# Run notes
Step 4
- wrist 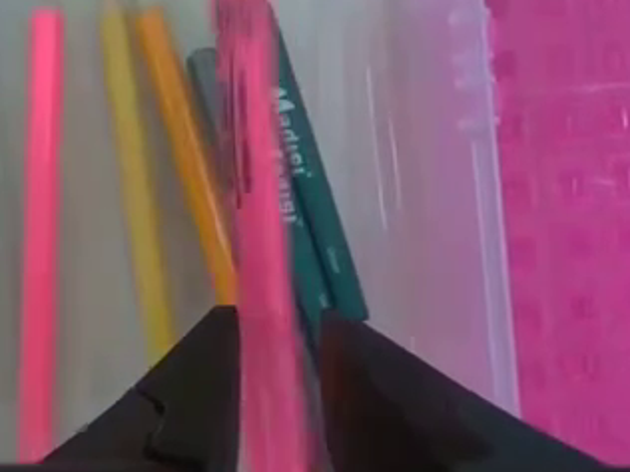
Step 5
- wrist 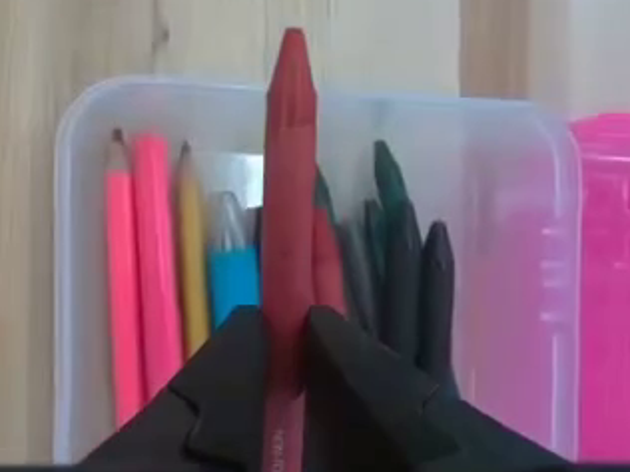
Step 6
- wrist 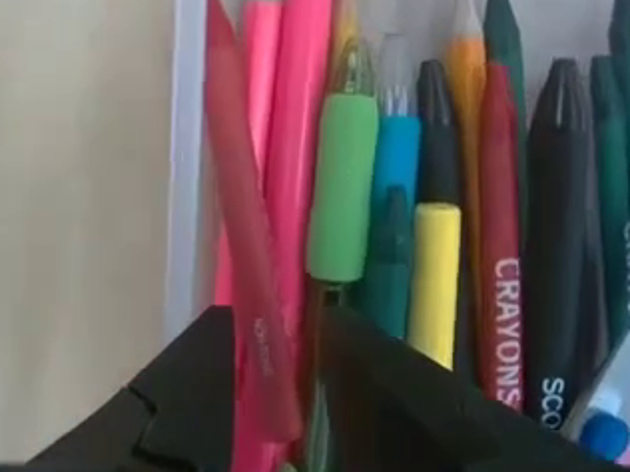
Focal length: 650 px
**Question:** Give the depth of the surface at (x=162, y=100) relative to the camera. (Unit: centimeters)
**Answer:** 12.6

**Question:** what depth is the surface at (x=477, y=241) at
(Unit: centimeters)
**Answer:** 13.2

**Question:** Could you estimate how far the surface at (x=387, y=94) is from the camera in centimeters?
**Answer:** 12.8

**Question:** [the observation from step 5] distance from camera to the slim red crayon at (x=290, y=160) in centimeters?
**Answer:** 9.6

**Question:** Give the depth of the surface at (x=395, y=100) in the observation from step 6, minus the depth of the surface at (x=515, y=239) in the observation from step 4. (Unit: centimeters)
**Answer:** -5.6

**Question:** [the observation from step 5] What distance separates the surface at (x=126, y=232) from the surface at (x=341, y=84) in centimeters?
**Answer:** 8.0

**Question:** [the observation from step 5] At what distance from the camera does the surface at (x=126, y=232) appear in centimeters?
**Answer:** 16.0

